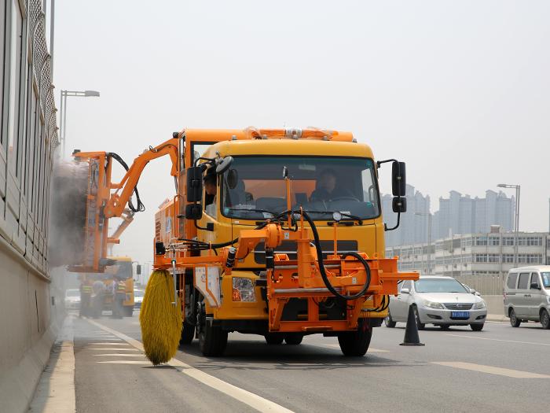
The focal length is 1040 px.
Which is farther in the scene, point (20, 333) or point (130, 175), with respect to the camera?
point (130, 175)

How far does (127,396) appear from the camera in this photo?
9297 millimetres

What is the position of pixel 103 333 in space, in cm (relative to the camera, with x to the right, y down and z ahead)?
(-406, 301, 2462)

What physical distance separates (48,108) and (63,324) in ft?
59.6

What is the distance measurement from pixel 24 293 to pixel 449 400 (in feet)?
16.1

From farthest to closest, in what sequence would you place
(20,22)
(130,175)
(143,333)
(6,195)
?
(130,175)
(143,333)
(20,22)
(6,195)

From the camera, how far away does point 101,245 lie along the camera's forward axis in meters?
22.3

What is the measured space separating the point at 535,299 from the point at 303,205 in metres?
17.4

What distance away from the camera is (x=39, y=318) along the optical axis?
14820mm

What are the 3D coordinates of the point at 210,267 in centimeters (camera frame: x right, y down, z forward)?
(-87, 82, 1395)

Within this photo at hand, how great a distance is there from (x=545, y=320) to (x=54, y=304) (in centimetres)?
1352

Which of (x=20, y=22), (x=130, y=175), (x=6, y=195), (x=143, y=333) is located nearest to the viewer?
(x=6, y=195)

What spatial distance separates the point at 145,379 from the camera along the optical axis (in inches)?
431

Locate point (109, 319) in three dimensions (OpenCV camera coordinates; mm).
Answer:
(-6854, 4688, 43125)

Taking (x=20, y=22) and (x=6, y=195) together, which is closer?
(x=6, y=195)

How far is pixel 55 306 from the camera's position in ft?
90.2

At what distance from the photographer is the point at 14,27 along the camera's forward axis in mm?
9219

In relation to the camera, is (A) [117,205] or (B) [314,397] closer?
(B) [314,397]

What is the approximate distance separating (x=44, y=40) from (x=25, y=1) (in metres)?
3.80

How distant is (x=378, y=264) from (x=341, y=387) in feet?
11.1

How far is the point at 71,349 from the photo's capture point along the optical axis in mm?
16375

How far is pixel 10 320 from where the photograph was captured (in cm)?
868

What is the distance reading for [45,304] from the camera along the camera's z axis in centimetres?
1892
